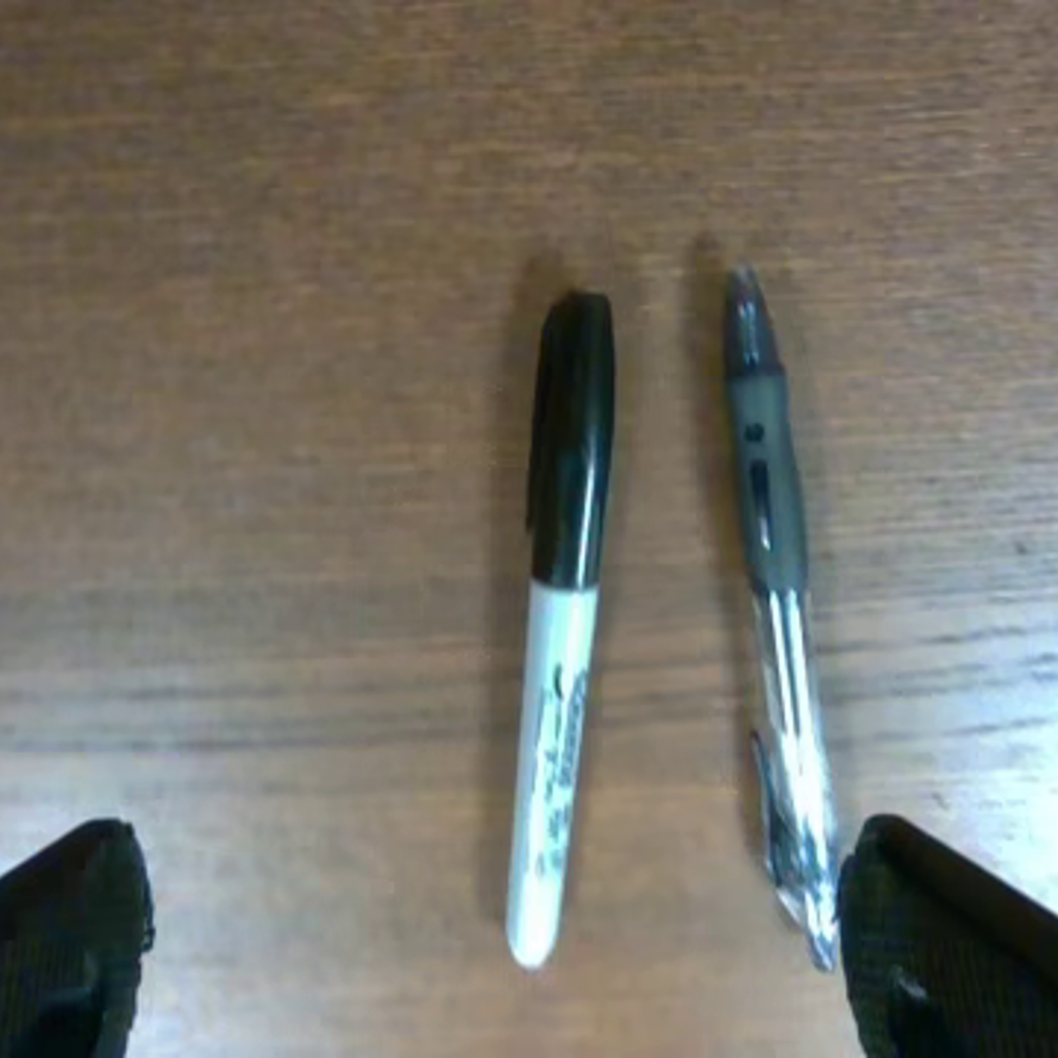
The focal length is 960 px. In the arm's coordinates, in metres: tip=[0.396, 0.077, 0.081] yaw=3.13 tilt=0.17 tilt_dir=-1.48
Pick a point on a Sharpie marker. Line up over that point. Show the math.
Sharpie marker: at (571, 456)
Going straight down, the gripper lands at: (515, 577)
Error right in the picture ≈ 0.010 m
Error up in the picture ≈ 0.026 m
Picture right, in the arm's axes = (cos(yaw), sin(yaw)) = (cos(3.13), sin(3.13)) = (-1.000, 0.012)
Picture up, in the arm's axes = (-sin(yaw), cos(yaw)) = (-0.012, -1.000)
Move = error right × picture right + error up × picture up = 0.010 × (-1.000, 0.012) + 0.026 × (-0.012, -1.000) = (-0.010, -0.026) m
Target = tip + move = (0.396, 0.077) + (-0.010, -0.026) = (0.386, 0.051) m
Distance to move = √((-0.010)² + (-0.026)²) = 0.028 m
Lined up before moving (within 0.02 m)? 0.028 ≥ 0.02, so no
